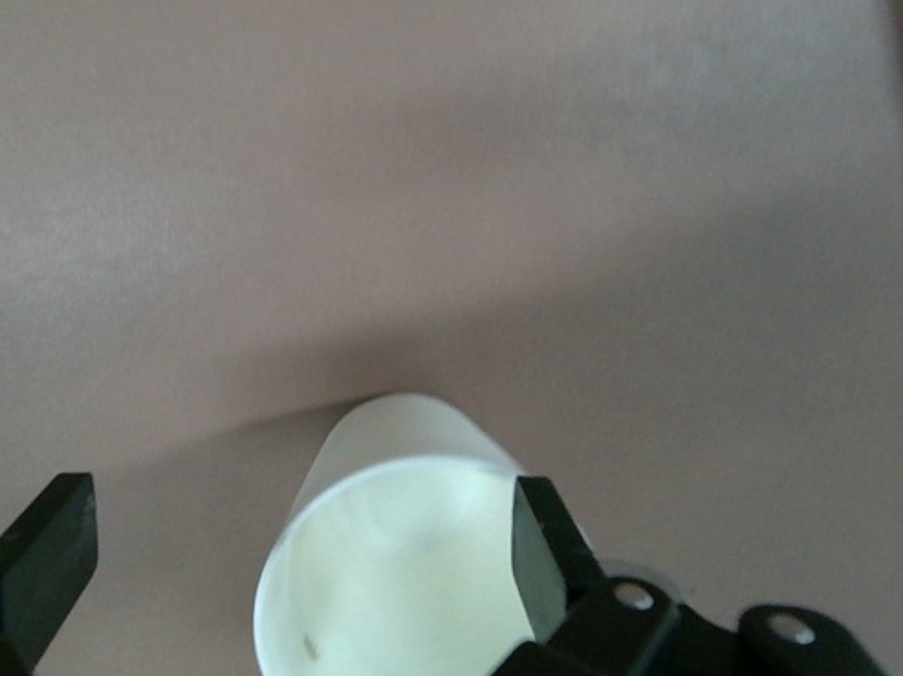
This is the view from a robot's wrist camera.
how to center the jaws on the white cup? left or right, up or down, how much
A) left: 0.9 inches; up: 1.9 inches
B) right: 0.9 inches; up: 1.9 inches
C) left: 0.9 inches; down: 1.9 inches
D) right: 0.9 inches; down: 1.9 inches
D
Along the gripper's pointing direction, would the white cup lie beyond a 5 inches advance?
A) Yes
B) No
B
